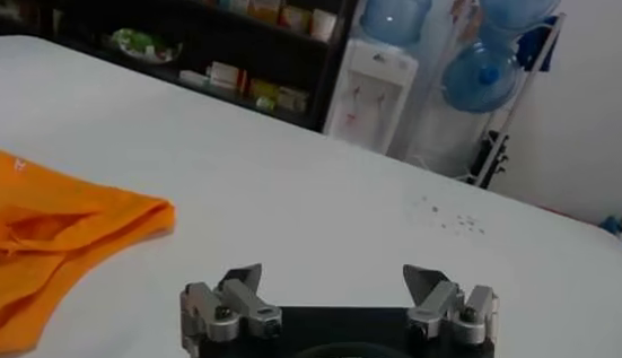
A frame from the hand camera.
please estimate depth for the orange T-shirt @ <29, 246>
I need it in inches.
12

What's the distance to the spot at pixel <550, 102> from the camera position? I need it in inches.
68

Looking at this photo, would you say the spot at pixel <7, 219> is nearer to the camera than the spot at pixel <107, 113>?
Yep

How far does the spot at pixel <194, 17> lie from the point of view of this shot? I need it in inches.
77

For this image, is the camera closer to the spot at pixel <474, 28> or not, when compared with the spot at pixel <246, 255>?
Nope

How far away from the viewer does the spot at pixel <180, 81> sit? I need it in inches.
72

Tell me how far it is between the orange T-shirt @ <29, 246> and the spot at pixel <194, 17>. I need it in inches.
75

